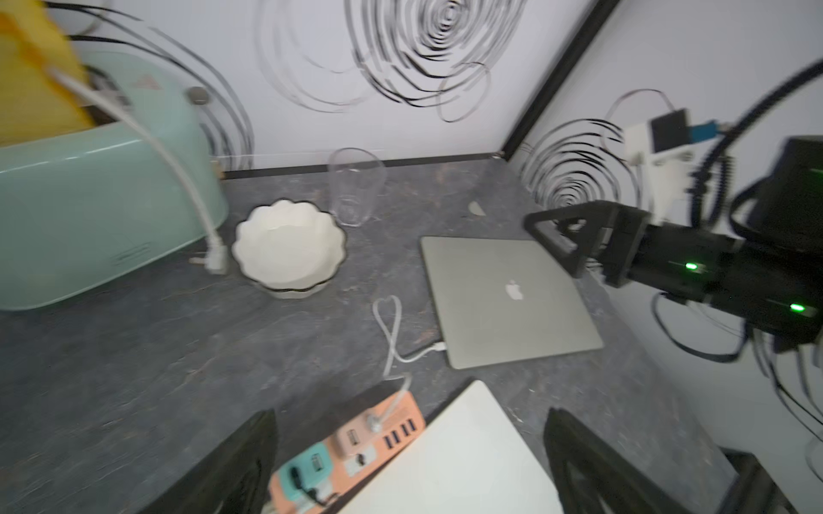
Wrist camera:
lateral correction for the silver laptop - right
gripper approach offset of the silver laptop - 32 cm
